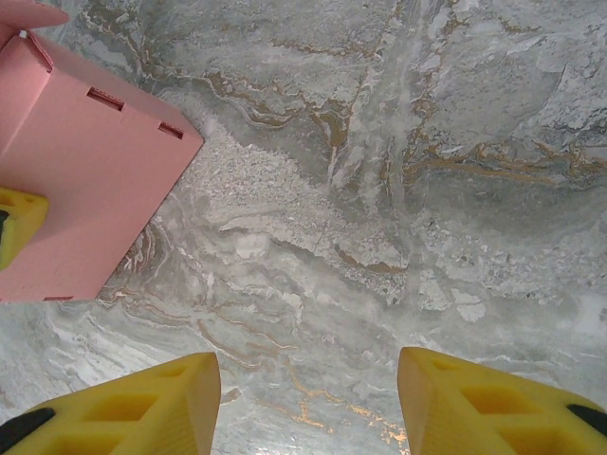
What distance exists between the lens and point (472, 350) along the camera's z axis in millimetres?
167

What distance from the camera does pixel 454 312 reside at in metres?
0.173

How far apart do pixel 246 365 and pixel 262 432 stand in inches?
1.47

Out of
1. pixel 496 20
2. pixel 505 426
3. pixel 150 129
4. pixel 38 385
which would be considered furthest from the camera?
pixel 38 385

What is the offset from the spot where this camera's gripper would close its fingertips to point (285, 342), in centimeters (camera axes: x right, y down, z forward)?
(-1.2, 2.9, 11.5)

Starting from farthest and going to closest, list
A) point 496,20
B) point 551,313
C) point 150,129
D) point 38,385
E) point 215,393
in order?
1. point 38,385
2. point 150,129
3. point 496,20
4. point 551,313
5. point 215,393

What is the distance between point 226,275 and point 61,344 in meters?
0.171

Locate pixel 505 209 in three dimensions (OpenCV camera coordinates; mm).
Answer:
(92, -8, 169)

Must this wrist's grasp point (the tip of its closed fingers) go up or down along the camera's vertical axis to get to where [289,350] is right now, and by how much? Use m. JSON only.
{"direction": "down", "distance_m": 0.033}

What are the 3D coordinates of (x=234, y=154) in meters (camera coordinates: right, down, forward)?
(-0.046, -0.049, 0.244)

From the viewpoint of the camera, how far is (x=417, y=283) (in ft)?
0.597

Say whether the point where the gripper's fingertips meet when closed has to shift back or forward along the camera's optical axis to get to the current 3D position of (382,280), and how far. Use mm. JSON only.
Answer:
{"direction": "forward", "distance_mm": 96}

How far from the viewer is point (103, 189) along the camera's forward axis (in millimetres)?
224

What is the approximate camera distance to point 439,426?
68 millimetres

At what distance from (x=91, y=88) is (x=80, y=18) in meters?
0.238

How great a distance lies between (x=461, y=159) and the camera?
18.1 centimetres

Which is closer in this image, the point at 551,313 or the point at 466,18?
the point at 551,313

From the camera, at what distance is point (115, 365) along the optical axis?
0.265 meters

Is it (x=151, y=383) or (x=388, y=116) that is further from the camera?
(x=388, y=116)

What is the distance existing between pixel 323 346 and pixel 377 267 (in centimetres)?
5.1

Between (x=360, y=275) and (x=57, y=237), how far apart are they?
183 millimetres

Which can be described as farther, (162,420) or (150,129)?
(150,129)

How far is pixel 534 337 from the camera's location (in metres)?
0.157

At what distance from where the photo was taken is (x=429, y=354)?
0.086 meters

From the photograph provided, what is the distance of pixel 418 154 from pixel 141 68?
0.782ft

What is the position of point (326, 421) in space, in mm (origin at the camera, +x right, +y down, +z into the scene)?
(11, 101, 192)

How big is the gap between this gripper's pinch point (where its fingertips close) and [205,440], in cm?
2.9
